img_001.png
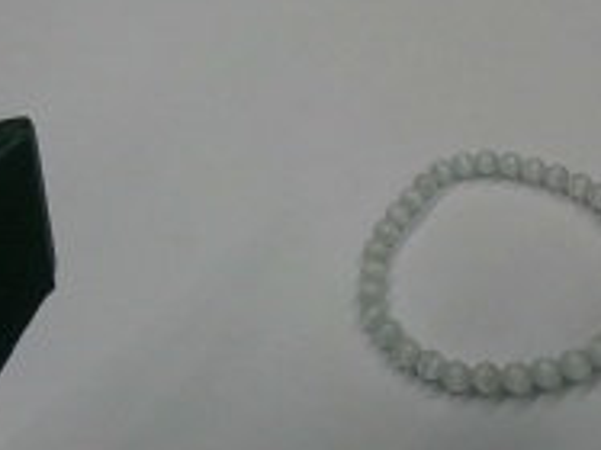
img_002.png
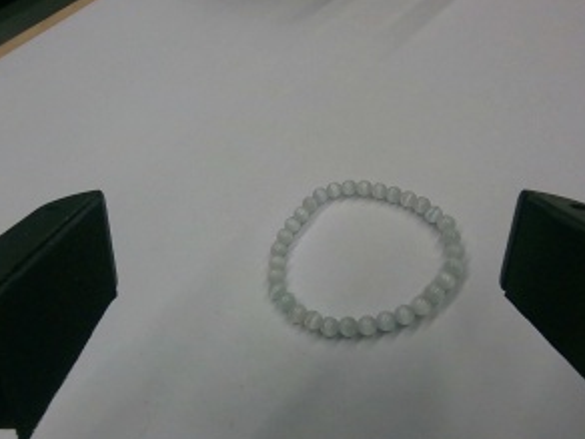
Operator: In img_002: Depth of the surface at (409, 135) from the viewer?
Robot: About 18.4 centimeters from the camera.
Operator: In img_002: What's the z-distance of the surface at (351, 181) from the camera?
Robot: Its depth is about 17.0 centimeters.
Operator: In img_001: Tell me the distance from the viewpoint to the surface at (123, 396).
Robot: The surface at (123, 396) sits about 15.8 centimeters away.
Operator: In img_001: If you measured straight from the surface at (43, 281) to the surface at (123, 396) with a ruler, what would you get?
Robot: The distance is about 7.0 centimeters.
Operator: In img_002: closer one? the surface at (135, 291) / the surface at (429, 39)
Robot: Pretty sure it's the surface at (135, 291).
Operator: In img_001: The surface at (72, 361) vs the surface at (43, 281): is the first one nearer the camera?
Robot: No
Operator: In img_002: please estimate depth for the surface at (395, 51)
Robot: It's 22.7 centimeters away.
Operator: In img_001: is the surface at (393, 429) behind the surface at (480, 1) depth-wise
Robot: No
